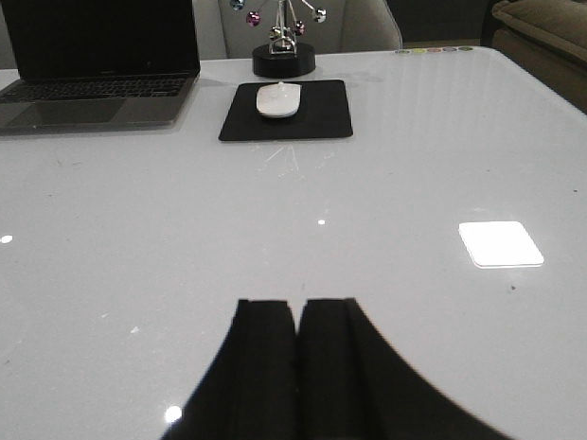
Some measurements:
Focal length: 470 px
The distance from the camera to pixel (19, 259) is 39 cm.
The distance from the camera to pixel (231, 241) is 40 cm.
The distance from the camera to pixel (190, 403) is 8 cm.
